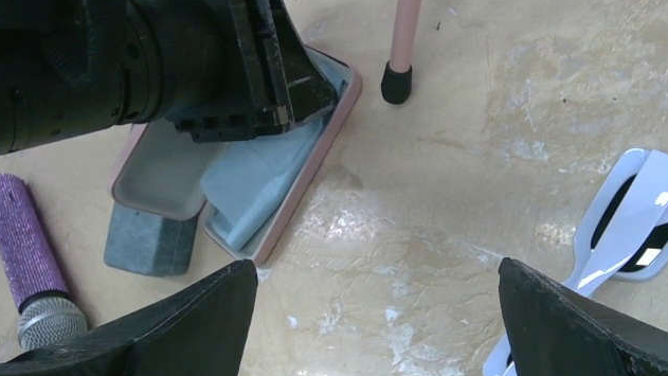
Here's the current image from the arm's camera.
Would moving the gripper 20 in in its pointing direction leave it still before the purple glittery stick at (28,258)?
no
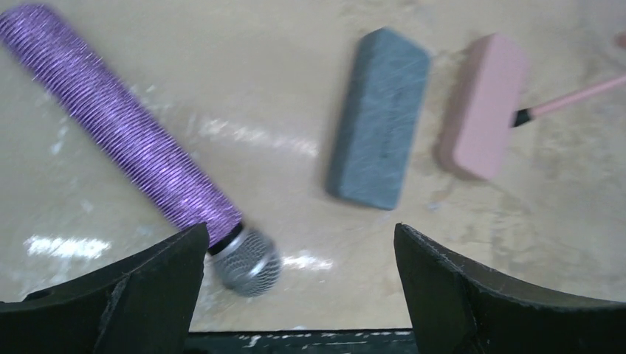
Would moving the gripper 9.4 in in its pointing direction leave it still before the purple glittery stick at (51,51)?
no
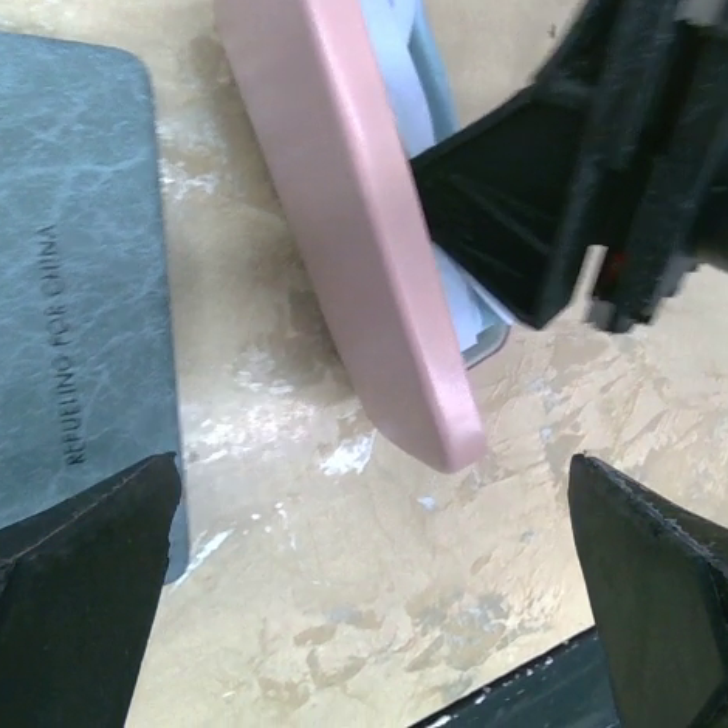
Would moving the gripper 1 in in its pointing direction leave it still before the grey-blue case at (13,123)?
yes
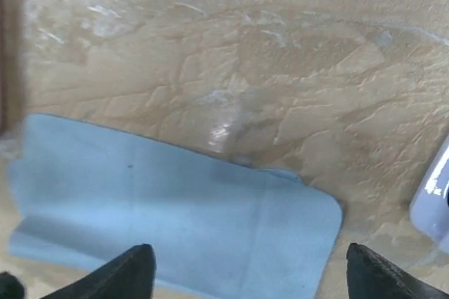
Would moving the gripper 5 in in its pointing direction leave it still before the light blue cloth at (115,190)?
no
